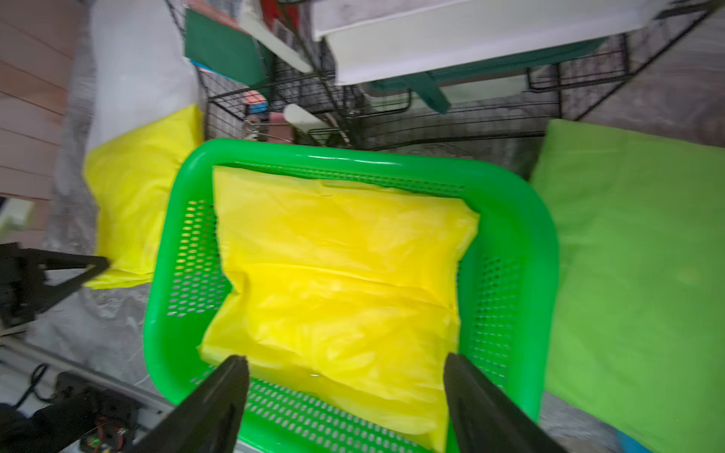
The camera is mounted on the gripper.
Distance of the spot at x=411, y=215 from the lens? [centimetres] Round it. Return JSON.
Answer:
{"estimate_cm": 23}
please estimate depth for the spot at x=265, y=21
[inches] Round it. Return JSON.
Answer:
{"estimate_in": 9}
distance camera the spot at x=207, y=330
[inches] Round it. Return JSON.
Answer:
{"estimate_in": 12}
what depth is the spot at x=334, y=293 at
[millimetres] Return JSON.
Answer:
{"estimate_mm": 270}
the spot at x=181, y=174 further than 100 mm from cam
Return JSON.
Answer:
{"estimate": true}
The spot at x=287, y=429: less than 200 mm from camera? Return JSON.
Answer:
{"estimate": false}
